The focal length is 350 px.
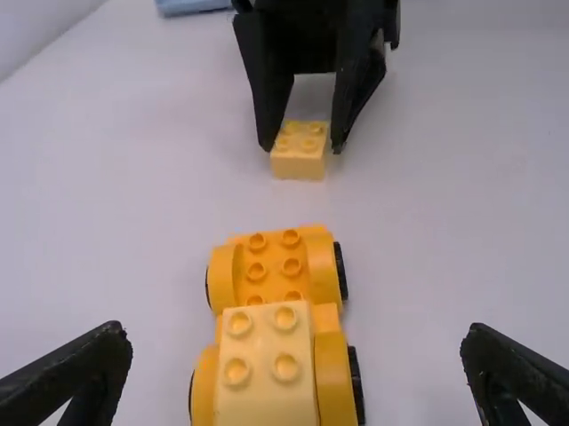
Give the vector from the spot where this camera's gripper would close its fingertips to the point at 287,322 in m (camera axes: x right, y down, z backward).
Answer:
(-0.002, 0.003, -0.027)

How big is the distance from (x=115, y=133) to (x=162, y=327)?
0.20 m

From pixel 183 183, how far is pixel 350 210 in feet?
0.39

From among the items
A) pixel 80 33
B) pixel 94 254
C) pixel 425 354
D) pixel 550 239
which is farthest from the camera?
pixel 80 33

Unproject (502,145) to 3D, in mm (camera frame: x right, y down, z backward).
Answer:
(129, -44, -211)

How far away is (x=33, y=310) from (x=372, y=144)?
0.23m

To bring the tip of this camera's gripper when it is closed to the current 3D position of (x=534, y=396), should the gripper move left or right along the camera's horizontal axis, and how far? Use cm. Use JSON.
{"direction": "right", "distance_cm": 4.7}

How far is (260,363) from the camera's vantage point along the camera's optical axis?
11.4cm

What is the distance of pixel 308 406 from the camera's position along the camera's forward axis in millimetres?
105

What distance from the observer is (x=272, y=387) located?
109 mm

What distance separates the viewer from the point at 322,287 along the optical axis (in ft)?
0.46

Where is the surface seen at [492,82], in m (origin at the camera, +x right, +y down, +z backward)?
(0.146, -0.098, -0.252)

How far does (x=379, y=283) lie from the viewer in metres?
0.17

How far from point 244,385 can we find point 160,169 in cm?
18.7

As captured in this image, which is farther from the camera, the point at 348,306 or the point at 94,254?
the point at 94,254

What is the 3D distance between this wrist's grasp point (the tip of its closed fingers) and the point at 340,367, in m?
0.03

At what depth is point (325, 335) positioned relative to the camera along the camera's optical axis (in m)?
0.12

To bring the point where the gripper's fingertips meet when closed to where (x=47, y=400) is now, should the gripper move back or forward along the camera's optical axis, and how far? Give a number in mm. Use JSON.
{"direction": "back", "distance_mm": 30}

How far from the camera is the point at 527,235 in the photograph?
17.0 centimetres

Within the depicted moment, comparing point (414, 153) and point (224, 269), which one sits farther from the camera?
point (414, 153)

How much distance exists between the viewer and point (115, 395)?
0.290ft

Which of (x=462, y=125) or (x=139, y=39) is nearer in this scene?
(x=462, y=125)

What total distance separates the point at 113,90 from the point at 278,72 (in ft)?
0.72

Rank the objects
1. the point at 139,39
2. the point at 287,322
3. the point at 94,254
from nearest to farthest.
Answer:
the point at 287,322 < the point at 94,254 < the point at 139,39

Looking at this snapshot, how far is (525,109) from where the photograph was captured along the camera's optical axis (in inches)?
8.95

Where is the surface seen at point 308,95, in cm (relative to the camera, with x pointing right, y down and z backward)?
(1.4, -9.9, -28.3)

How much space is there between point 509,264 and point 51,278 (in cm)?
25.1
